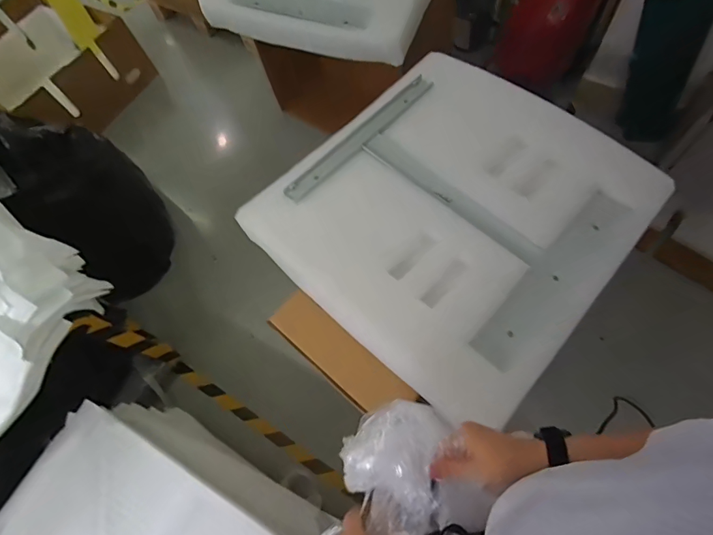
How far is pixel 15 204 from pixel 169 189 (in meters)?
1.204

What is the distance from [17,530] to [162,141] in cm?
208.0

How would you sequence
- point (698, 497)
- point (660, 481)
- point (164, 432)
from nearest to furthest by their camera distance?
point (698, 497), point (660, 481), point (164, 432)

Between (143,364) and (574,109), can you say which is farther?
(574,109)

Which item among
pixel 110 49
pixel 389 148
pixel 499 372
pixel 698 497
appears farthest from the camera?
pixel 110 49

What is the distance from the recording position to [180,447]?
110.5cm

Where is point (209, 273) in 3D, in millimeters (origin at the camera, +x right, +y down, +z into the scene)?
(-667, 29, 1892)

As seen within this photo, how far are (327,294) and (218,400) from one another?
3.243 ft

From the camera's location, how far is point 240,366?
1620mm

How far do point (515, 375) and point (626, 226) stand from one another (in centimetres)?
42.4

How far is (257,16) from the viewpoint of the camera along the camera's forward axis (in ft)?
4.562

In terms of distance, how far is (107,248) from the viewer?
68.03 inches

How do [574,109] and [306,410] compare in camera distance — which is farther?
[574,109]

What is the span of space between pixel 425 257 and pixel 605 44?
6.819ft

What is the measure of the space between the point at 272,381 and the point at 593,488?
140.7cm

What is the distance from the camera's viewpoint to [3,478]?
1453 mm

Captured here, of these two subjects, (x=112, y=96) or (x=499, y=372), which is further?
(x=112, y=96)

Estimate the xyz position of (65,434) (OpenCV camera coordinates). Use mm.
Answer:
(-732, 422, 1067)

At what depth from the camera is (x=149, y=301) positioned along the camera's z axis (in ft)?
6.073

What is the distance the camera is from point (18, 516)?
3.344 feet

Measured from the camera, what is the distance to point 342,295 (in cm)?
81.3

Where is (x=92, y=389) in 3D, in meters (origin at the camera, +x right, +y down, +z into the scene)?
(-0.939, 0.438, 1.504)

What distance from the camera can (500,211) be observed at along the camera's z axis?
0.848m
